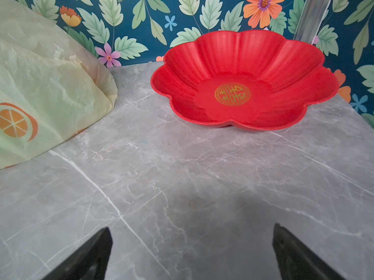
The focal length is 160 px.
Question: How far must the end effector travel sideways and vertically to aim directly at the bag near (9, 88)?
Answer: About 199 mm left and 55 mm up.

Question: how much further does the gripper need to advance to be level with the bag near (9, 88)
Answer: About 128 mm along the axis.

